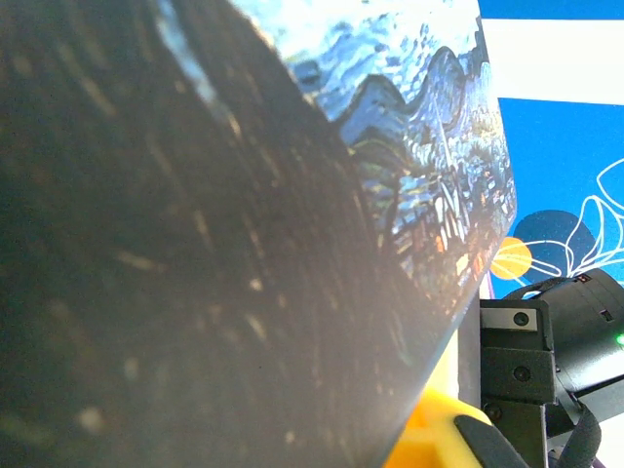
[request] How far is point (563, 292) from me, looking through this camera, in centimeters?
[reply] Roughly 21.6 cm
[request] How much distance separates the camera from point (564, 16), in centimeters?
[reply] Roughly 53.2 cm
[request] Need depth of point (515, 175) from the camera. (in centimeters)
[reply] Roughly 55.0 cm
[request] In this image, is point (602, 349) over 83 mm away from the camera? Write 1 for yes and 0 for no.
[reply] 1
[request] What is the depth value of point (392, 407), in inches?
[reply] Roughly 2.4 in
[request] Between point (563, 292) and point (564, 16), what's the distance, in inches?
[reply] Roughly 20.0 in
